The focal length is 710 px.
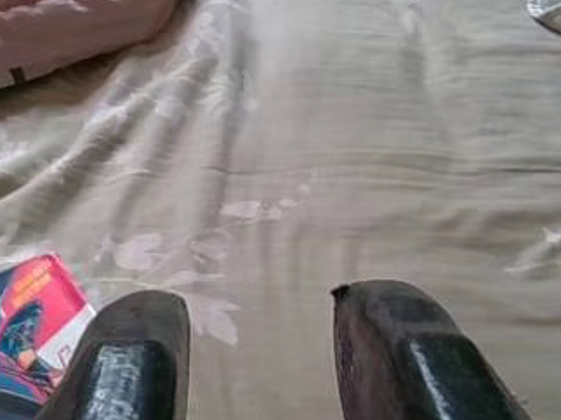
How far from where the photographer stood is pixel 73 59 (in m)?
0.57

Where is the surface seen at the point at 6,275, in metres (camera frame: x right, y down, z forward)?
(-0.170, 0.041, 0.424)

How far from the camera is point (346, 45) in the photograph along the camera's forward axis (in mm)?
624

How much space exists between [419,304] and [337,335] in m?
0.02

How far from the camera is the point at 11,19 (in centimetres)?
53.4

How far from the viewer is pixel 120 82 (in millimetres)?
565

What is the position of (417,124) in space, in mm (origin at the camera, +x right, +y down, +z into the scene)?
(107, -66, 559)

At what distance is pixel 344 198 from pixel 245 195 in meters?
0.07

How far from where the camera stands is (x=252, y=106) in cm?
56.0

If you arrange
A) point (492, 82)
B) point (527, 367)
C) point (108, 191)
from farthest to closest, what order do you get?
1. point (492, 82)
2. point (108, 191)
3. point (527, 367)

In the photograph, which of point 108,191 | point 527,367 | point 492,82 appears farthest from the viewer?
point 492,82

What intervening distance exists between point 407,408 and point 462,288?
15.51 inches

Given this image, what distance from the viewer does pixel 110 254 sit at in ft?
1.47

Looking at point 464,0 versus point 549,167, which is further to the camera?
point 464,0

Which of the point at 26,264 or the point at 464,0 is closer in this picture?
the point at 26,264

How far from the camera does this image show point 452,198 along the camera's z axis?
1.651ft

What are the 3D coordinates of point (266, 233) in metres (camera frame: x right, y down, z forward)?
(-0.010, 0.017, 0.471)

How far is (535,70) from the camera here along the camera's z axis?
616 mm

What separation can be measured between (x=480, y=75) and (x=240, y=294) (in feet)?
1.01

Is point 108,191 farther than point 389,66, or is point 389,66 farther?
point 389,66

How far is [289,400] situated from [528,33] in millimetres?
436

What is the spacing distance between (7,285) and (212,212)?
142mm

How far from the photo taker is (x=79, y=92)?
55.6 cm
